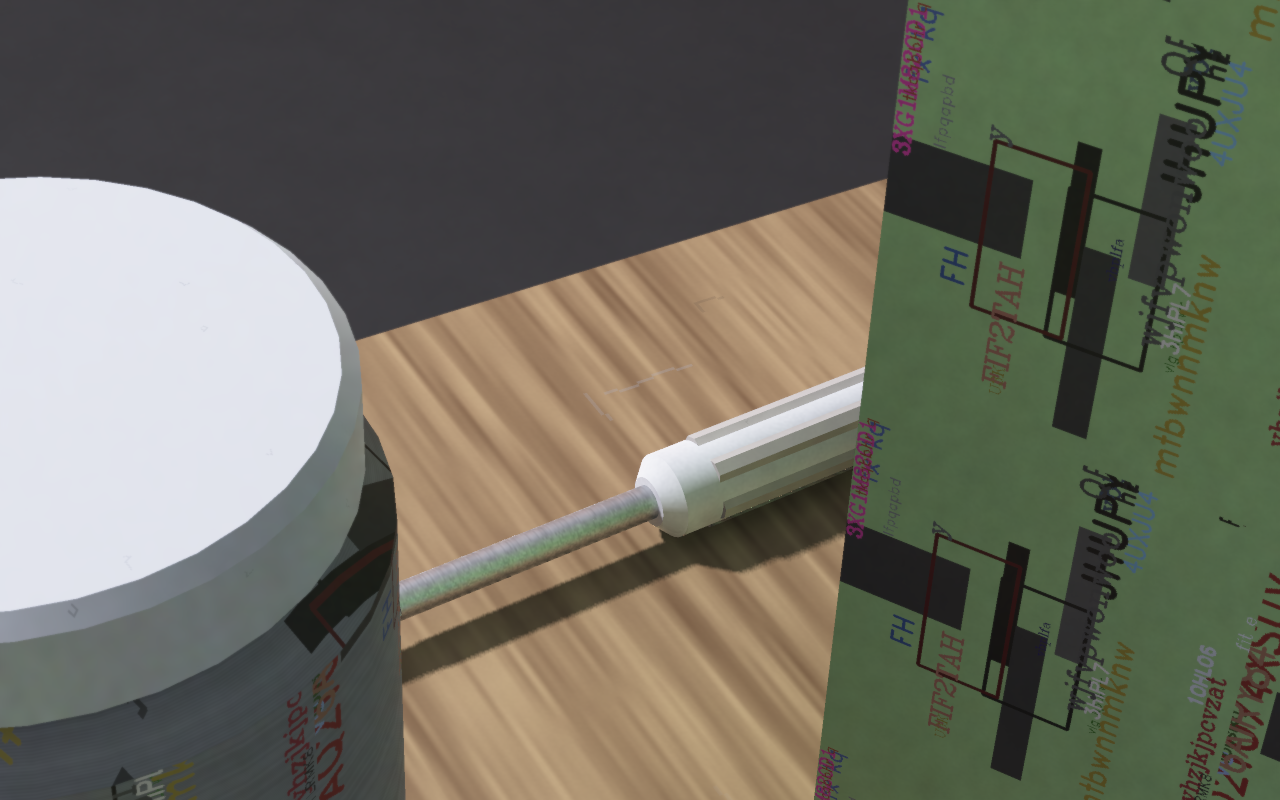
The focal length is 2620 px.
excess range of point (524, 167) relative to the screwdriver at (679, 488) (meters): 1.326
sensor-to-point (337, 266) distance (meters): 1.666
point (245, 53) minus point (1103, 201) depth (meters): 1.579
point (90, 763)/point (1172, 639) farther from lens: point (1172, 639)
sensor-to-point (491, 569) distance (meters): 0.421
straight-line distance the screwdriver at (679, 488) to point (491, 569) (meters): 0.035
